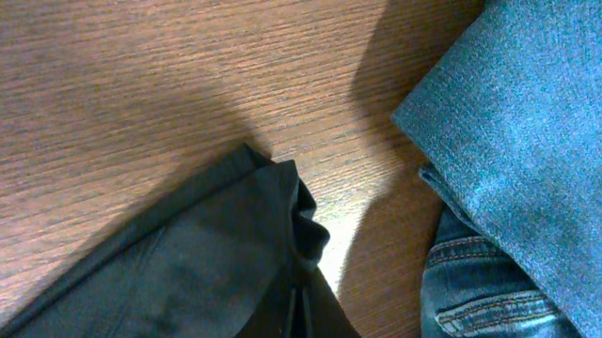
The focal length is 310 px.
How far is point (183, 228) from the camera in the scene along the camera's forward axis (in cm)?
13.8

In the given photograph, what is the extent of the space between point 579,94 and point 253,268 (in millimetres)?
170

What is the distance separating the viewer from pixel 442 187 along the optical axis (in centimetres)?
14.7

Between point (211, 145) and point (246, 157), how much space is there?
0.02 m

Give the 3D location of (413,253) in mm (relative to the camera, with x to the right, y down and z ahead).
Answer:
(66, 50, 175)

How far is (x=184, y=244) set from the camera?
139 millimetres

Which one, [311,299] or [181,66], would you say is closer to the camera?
[311,299]

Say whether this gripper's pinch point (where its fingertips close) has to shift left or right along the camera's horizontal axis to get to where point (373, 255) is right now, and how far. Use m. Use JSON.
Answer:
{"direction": "right", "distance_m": 0.042}

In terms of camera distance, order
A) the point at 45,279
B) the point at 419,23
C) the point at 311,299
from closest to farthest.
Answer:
the point at 311,299 < the point at 45,279 < the point at 419,23

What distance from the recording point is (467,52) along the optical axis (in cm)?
13.0

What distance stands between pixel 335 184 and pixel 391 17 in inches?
3.57

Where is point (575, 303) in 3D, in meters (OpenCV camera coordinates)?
(0.115, 0.057, 0.126)

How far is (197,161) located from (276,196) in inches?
1.57

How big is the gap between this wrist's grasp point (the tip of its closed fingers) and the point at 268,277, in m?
0.06

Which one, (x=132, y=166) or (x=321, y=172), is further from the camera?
(x=321, y=172)

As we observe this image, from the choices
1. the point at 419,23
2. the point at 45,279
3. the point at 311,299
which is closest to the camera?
the point at 311,299

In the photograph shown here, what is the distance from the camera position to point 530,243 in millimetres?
132

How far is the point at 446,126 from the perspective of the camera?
0.13m

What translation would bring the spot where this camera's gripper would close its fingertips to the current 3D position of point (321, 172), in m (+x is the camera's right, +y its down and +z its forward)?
(0.012, -0.033, 0.059)

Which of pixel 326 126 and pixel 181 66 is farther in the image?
pixel 326 126

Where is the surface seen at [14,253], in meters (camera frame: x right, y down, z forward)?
(-0.115, 0.035, 0.123)

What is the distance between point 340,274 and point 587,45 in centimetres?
15.3

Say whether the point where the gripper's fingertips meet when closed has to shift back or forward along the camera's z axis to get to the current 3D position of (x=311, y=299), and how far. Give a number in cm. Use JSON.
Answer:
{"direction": "back", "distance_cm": 2.7}

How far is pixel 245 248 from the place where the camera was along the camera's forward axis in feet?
0.48

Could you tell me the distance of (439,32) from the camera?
0.538 feet

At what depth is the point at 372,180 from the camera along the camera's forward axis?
162 mm

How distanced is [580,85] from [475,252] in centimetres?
8.9
